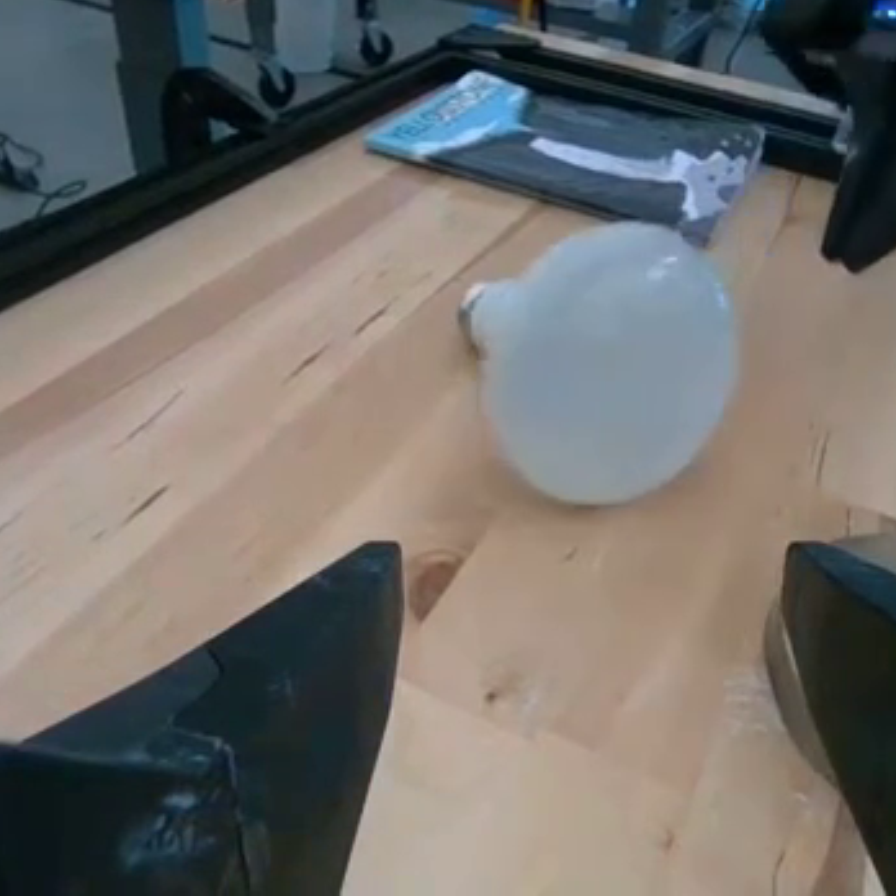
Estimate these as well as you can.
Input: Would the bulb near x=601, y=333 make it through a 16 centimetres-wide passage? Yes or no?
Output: yes
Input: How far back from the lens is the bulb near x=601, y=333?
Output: 25.9 centimetres
